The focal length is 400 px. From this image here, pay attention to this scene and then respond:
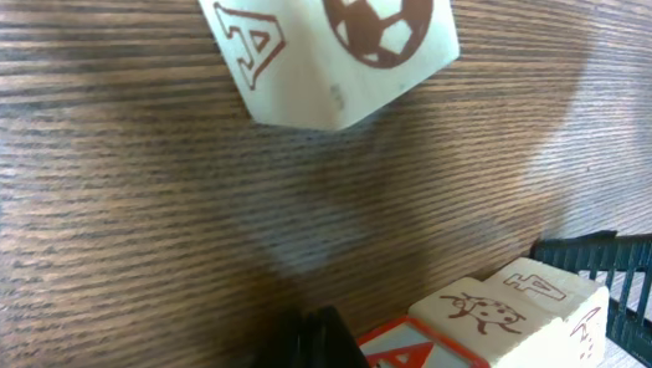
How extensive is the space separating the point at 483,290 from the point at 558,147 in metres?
0.068

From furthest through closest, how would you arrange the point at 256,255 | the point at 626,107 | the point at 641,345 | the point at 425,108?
the point at 626,107, the point at 641,345, the point at 425,108, the point at 256,255

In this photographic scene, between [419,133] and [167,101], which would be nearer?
[167,101]

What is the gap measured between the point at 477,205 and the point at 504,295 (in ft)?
0.095

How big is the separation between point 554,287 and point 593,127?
0.256ft

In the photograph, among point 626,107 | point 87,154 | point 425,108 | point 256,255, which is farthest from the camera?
point 626,107

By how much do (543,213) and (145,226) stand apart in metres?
0.147

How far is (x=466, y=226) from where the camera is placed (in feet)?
0.435

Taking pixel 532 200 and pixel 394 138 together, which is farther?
pixel 532 200

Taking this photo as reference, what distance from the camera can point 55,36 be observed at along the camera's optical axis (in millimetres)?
61

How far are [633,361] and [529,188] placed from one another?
0.202m

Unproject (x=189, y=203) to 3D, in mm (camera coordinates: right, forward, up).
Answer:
(-27, 78, -4)

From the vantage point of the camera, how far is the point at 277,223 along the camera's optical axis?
3.58 inches

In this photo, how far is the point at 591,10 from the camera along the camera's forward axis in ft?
0.501

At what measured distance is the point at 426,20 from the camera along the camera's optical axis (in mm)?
64

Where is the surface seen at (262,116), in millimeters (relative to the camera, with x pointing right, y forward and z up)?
(-12, 77, 13)

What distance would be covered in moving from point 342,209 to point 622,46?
155 mm

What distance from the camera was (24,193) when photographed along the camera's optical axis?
0.062 metres

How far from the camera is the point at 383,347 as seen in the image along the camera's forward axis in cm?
10.5

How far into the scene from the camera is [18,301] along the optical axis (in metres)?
0.065

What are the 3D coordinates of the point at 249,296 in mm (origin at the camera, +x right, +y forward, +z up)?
(-17, 90, -25)

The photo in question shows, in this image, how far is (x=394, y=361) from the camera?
10.0cm
